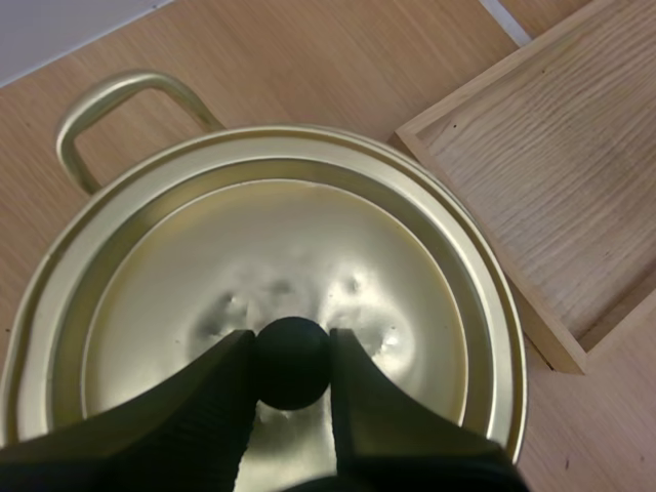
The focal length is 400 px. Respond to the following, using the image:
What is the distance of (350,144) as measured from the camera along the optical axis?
14.9 centimetres

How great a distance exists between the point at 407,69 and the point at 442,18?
4.7 cm

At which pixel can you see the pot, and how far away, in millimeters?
(113, 103), 130 millimeters

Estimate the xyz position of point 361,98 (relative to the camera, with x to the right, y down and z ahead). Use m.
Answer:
(0.016, -0.088, 0.241)

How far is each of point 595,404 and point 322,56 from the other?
0.26 metres

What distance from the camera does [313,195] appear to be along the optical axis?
146 millimetres

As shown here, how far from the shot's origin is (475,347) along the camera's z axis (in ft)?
0.47

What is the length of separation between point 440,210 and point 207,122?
96 mm

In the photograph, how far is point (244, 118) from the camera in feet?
0.75

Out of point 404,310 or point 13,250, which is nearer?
point 404,310

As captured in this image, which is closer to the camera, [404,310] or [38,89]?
[404,310]

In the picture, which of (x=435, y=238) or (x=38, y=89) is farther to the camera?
(x=38, y=89)

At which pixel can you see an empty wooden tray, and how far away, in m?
(552, 174), 0.237 m

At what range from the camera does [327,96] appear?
23.8 centimetres

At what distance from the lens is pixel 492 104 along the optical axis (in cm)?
24.1

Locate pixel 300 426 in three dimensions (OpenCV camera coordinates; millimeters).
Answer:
(-11, 60, 130)

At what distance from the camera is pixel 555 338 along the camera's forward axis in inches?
8.00

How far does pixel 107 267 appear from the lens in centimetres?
13.3

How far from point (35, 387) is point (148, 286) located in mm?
44
